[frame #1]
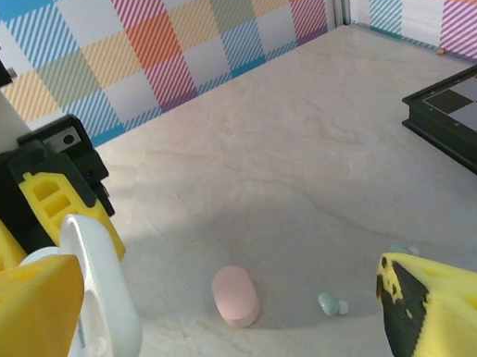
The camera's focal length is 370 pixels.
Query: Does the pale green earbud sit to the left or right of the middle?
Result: Right.
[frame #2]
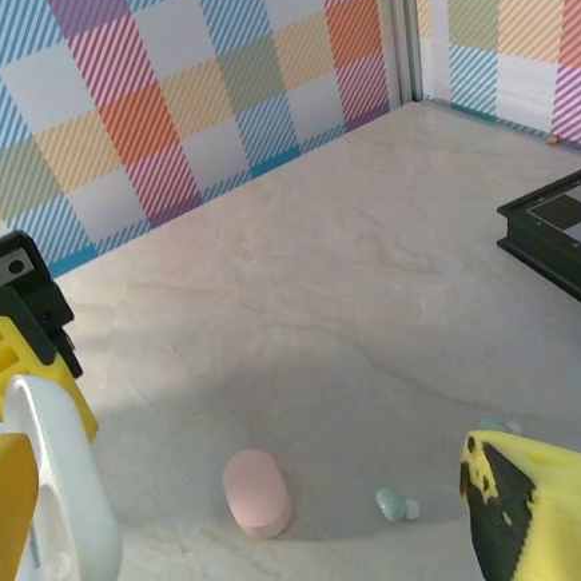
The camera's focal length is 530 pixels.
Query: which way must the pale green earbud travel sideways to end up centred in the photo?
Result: Left.
